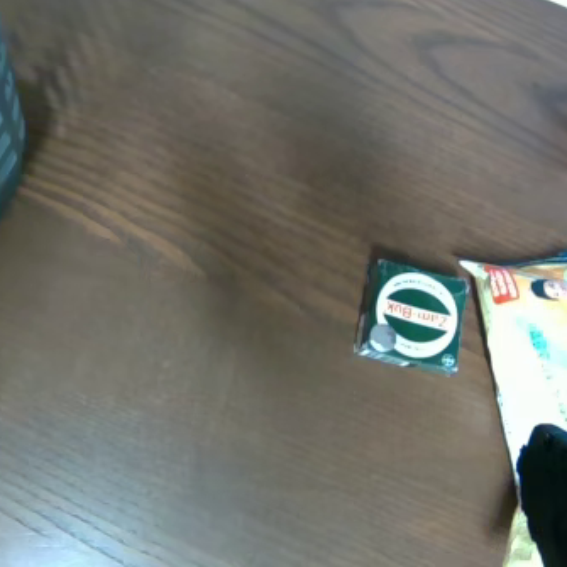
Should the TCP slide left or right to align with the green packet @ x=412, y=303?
right

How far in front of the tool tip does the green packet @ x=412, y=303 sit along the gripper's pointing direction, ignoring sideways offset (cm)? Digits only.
24.0

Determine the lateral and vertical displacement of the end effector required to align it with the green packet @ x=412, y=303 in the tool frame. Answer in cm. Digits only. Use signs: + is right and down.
[10.6, 10.9]

